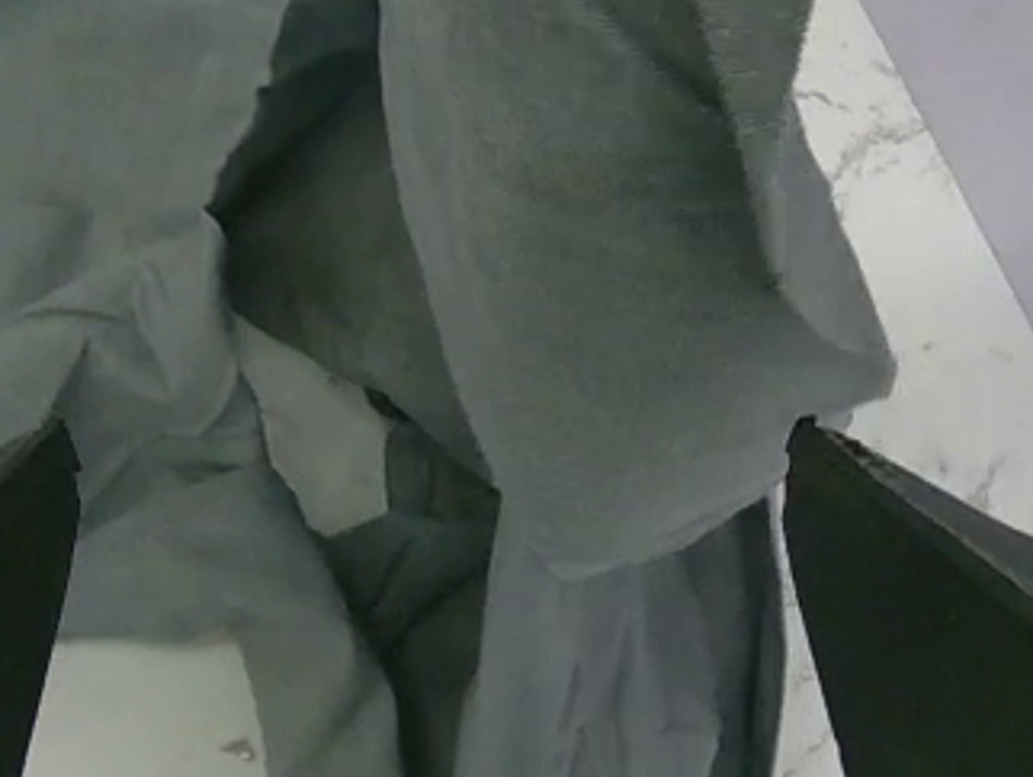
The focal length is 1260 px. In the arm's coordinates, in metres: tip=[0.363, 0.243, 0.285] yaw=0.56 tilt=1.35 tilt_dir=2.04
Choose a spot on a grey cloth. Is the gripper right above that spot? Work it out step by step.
Grey cloth: at (33, 107)
Going straight down, the gripper lands at: (103, 750)
Gap right in the image ≈ -0.049 m
Gap up in the image ≈ 0.218 m
Image right, in the arm's axes = (cos(yaw), sin(yaw)) = (cos(0.56), sin(0.56)) = (0.847, 0.531)
Image up, in the arm's axes = (-sin(yaw), cos(yaw)) = (-0.531, 0.847)
Move = gap right * image right + gap up * image up = -0.049 * (0.847, 0.531) + 0.218 * (-0.531, 0.847) = (-0.157, 0.159) m
Goal = tip + move = (0.363, 0.243) + (-0.157, 0.159) = (0.206, 0.402) m
Distance to move = sqrt((-0.157)^2 + 0.159^2) = 0.223 m
Lined up (within 0.02 m)? 0.223 >= 0.02, so no
